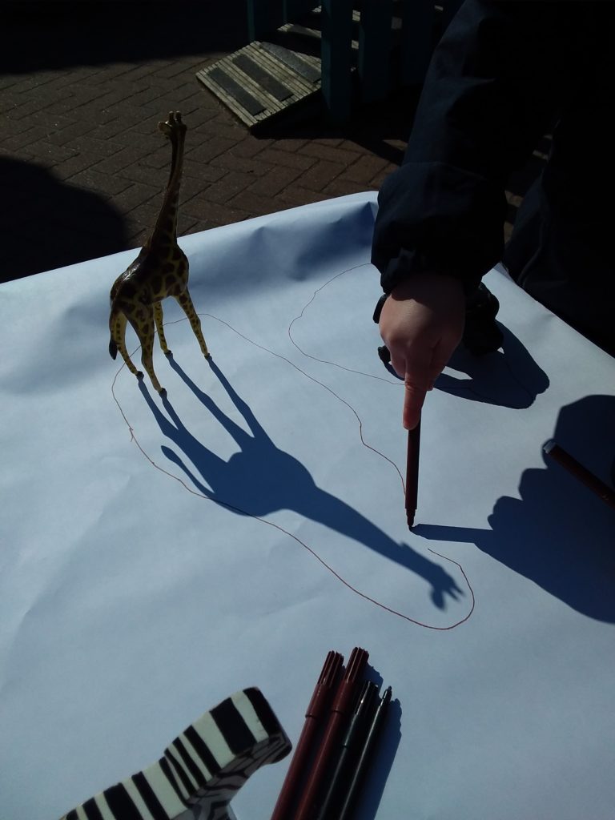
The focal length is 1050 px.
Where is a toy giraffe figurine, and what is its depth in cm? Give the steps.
Location: (156, 273)
Endpoints: (138, 376), (178, 110)
Size in pixels = √((178 - 138)² + (376 - 110)²) = 269 px
True size ≈ 17.5 cm
Distance from the camera = focal length · true size / size in pixels = 1050 · 17.5 / 269 = 68.3 cm
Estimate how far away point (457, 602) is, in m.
0.61
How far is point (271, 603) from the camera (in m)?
0.61
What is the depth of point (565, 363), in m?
0.75
